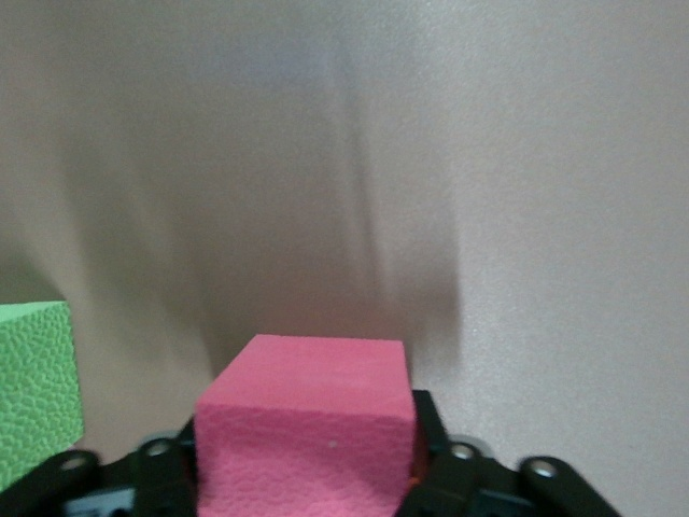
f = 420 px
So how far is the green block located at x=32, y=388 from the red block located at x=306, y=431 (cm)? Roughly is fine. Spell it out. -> eleven centimetres
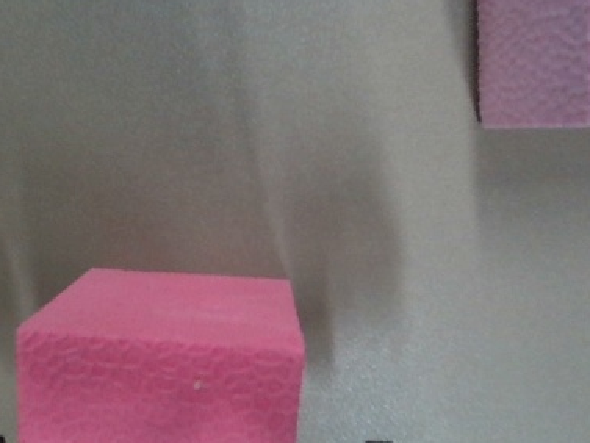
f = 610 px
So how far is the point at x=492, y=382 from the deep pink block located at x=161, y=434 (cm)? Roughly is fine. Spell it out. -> eleven centimetres
